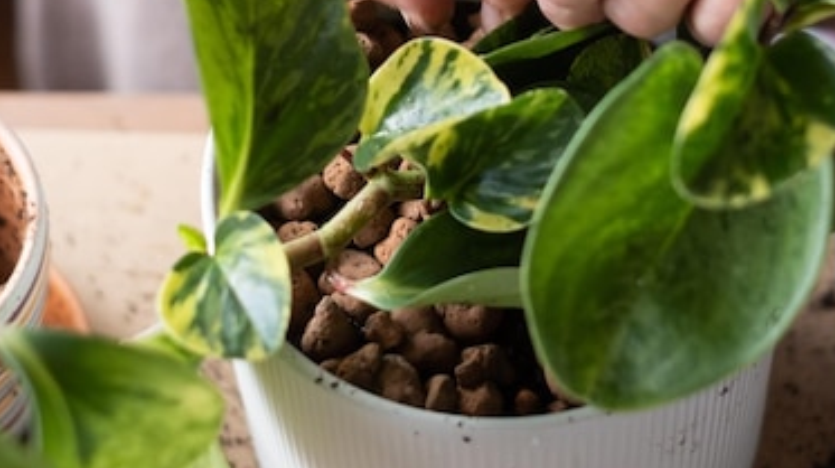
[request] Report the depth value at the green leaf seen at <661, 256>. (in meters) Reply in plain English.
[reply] In camera coordinates, the green leaf seen at <661, 256> has a depth of 0.59m.
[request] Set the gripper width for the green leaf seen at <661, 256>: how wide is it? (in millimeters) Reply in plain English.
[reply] The real-world width of the green leaf seen at <661, 256> is close to 72mm.
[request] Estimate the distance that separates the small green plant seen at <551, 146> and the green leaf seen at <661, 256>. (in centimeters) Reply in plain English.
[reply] Going straight from the small green plant seen at <551, 146> to the green leaf seen at <661, 256> covers 6cm.
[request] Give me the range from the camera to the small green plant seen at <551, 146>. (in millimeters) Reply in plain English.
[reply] Along the camera's viewing axis, the small green plant seen at <551, 146> is 635mm out.
